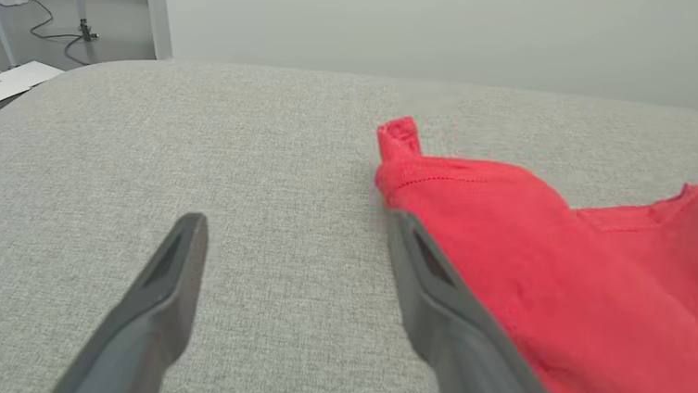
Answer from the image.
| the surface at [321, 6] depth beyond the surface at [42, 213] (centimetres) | 37.6 |
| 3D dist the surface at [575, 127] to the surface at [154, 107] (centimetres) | 32.5 |
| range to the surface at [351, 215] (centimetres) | 25.8 |
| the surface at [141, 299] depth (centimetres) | 7.8 |
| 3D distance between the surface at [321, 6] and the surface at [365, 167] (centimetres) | 39.2 |
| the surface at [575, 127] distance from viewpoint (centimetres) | 37.6 |
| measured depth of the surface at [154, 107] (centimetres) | 33.1 |
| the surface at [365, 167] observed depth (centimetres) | 29.6 |
